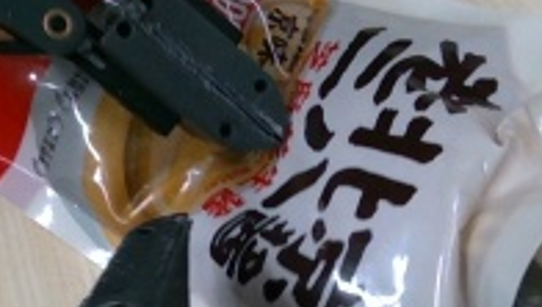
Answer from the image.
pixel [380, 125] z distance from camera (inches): 4.1
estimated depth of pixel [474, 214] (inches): 3.4
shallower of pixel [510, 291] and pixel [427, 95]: pixel [510, 291]
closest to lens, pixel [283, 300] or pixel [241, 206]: pixel [283, 300]
